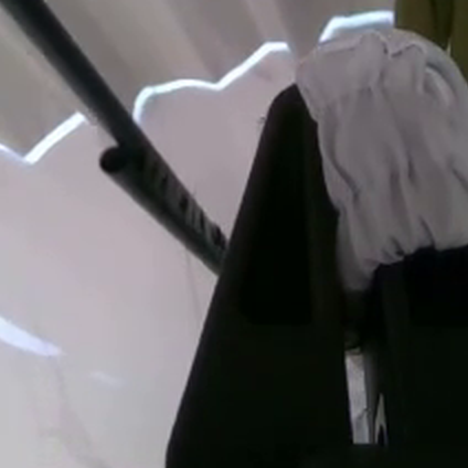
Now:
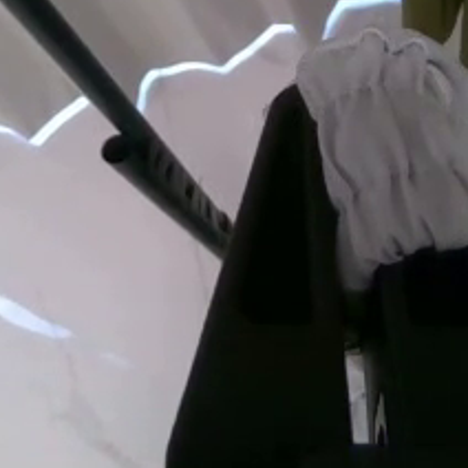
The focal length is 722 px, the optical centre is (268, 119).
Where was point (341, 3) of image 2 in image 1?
[333, 22]
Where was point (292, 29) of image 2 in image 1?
[286, 48]
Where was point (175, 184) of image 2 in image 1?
[170, 196]
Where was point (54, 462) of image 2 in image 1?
out of view
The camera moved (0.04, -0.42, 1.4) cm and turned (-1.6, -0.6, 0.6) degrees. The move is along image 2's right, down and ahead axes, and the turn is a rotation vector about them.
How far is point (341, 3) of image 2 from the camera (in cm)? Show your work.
Same point in image 1: (333, 22)
Lens distortion: small
Corrected for the turn = (333, 22) rotated by (1.6, 0.6, -0.6) degrees = (340, 1)
Disparity in y = 1 - 3 = -2 px, too small to triangulate
Depth by eye ≈ 141.5 cm
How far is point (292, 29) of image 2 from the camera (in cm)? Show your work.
Same point in image 1: (286, 48)
Lens distortion: small
Corrected for the turn = (286, 48) rotated by (1.6, 0.6, -0.6) degrees = (293, 27)
Disparity in y = 27 - 29 = -2 px, too small to triangulate
Depth by eye ≈ 137.9 cm
